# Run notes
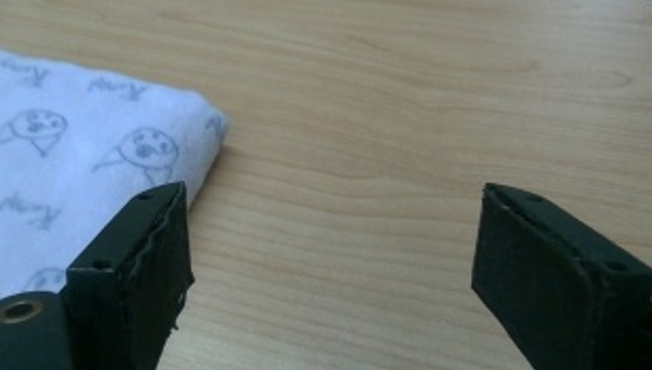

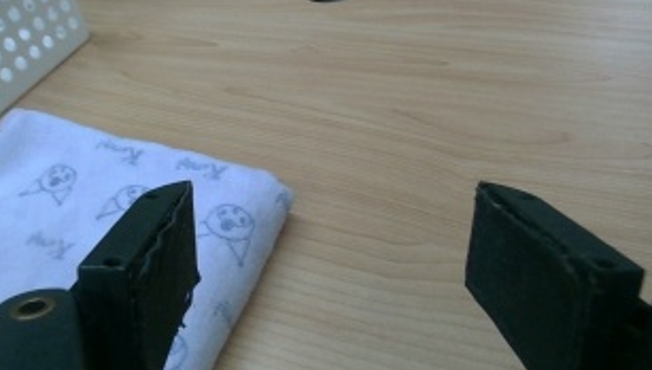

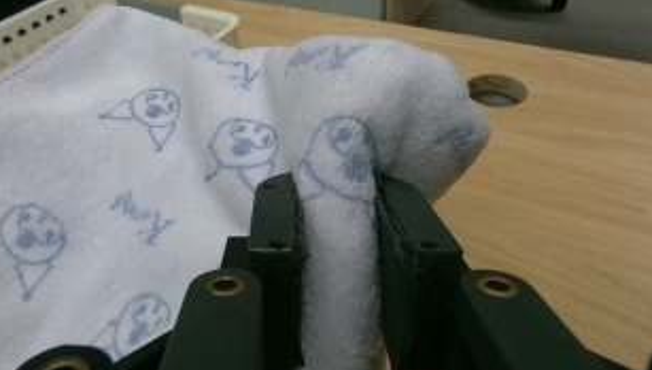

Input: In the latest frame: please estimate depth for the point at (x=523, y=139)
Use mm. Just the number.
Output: 348
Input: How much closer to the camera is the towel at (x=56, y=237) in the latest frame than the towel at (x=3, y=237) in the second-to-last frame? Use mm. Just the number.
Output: 95
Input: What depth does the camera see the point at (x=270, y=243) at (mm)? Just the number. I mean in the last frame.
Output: 74
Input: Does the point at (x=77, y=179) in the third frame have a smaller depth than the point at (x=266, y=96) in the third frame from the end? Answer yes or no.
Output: yes
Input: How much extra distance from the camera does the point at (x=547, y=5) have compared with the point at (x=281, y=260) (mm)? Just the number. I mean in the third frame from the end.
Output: 105
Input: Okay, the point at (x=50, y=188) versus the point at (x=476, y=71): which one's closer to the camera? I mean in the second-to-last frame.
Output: point at (x=50, y=188)
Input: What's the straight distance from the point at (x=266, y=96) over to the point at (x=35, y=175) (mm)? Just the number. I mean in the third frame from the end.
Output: 108
